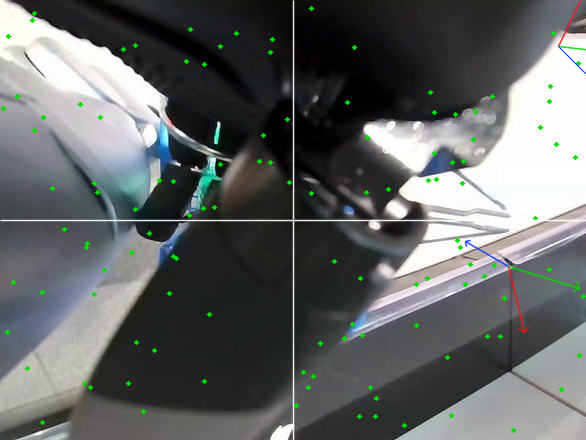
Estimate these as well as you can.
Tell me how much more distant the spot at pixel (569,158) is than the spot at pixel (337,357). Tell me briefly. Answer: Estimated 12.9 inches.
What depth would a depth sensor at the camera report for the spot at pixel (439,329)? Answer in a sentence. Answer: It's 23.7 inches away.
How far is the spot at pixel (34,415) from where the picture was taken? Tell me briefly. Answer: Around 18.8 inches.
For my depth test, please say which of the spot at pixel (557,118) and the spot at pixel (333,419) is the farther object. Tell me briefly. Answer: The spot at pixel (557,118), I'd say.
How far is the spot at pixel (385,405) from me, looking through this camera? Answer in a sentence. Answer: I'd say 23.2 inches.
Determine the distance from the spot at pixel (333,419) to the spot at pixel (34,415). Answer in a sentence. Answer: I'd say 21.5 inches.
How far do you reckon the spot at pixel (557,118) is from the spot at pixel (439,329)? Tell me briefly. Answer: Approximately 29.4 inches.
